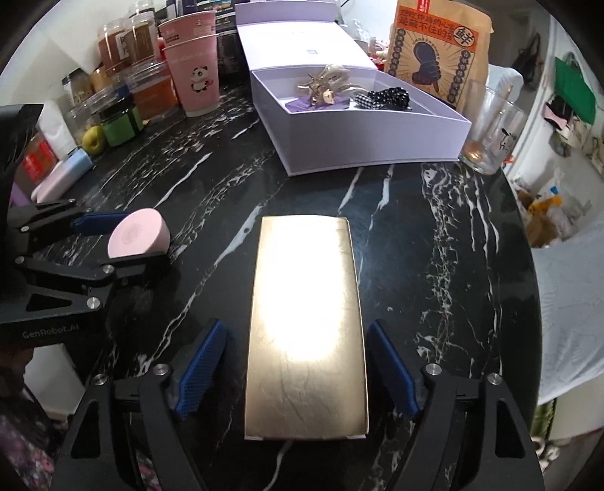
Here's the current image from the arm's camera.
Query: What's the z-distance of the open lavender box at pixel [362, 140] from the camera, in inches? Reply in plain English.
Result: The camera sees the open lavender box at pixel [362, 140] at a depth of 7.1 in.
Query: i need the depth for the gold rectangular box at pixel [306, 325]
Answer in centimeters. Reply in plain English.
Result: The distance between the lens and the gold rectangular box at pixel [306, 325] is 9.7 cm.
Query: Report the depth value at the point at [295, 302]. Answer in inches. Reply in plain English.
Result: Measured from the camera, the point at [295, 302] is 4.0 in away.
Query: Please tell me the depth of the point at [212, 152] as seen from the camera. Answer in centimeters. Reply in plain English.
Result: Seen from the camera, the point at [212, 152] lies at a depth of 22.5 cm.
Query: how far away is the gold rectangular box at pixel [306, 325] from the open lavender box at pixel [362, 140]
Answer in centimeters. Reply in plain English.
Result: The open lavender box at pixel [362, 140] and the gold rectangular box at pixel [306, 325] are 16.5 cm apart.
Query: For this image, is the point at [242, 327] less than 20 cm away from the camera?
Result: Yes
